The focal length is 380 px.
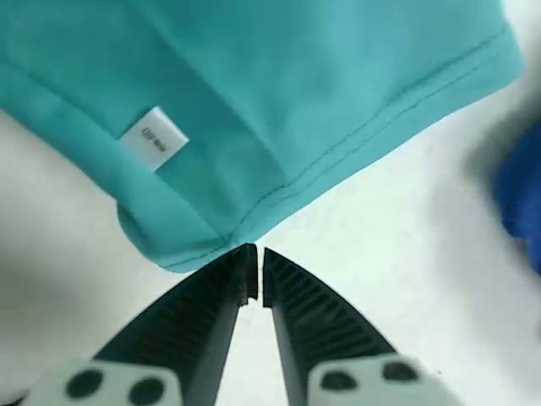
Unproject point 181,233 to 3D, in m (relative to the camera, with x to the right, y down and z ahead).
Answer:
(-0.037, 0.012, 0.144)

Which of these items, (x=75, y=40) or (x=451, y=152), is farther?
(x=451, y=152)

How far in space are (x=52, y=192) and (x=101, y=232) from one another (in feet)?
0.074

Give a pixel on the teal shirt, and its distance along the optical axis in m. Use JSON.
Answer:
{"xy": [296, 85], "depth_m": 0.139}

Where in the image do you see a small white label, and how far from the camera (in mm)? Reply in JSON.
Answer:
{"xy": [154, 138], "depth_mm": 138}

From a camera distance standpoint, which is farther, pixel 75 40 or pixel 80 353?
pixel 80 353

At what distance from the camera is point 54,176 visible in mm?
143

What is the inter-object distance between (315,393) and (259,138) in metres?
0.094

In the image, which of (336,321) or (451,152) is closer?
(336,321)

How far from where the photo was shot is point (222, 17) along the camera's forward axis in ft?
0.428

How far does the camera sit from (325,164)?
5.88 inches

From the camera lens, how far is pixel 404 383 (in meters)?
0.073

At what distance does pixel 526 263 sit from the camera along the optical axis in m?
0.176

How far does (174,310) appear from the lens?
0.098 meters

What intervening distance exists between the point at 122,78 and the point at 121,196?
42 millimetres

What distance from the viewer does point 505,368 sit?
0.190m

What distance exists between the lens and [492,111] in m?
0.156

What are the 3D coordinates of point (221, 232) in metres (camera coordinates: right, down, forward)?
(-0.022, 0.011, 0.146)

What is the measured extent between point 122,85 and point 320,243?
0.097 metres
